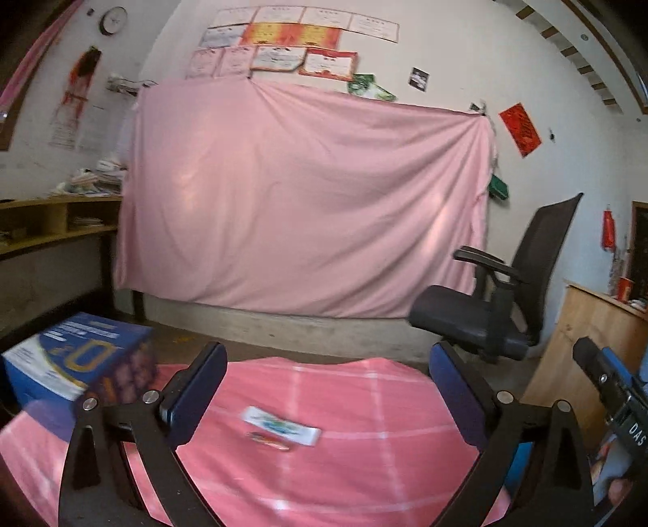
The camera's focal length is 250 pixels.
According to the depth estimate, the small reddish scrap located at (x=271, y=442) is 20.2 cm from the camera.
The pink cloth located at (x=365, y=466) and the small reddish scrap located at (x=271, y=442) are 9.6 cm apart.
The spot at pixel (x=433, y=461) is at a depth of 18.6 cm.
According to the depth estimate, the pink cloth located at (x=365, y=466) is 18.5 cm from the camera.
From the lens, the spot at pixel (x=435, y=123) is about 100.4 cm away.
